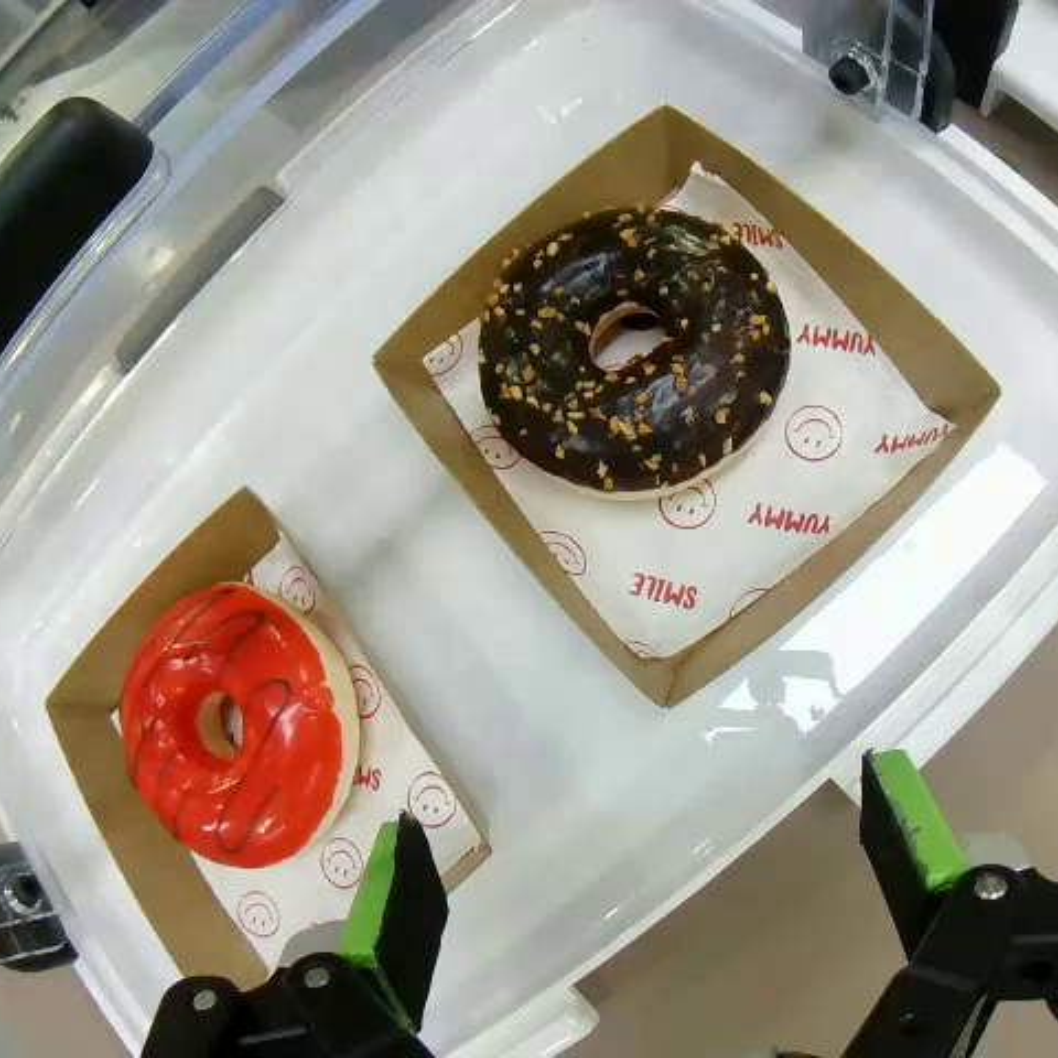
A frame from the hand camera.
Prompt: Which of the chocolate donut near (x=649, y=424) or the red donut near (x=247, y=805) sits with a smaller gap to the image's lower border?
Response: The red donut

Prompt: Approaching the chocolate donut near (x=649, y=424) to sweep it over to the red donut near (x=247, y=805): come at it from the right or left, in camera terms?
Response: Right

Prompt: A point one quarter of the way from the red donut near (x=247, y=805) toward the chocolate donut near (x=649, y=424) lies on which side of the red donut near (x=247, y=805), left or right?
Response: Right

